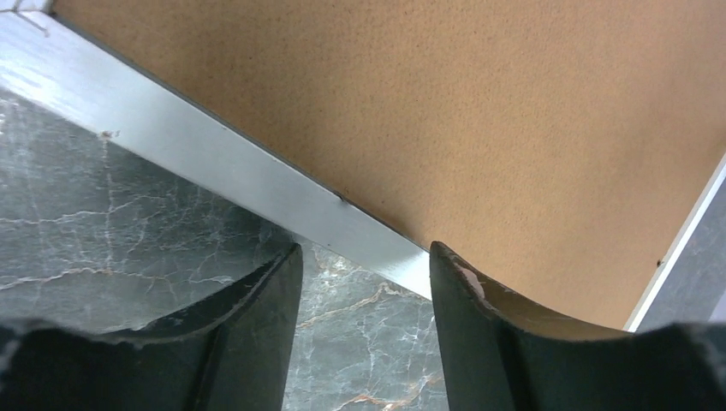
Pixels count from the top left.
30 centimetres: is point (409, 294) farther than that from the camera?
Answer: no
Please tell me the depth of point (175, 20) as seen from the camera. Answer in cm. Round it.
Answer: 11 centimetres
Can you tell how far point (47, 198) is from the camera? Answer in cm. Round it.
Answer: 10 centimetres
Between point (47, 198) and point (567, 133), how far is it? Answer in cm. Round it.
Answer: 23 centimetres
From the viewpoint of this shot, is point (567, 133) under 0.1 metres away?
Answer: no
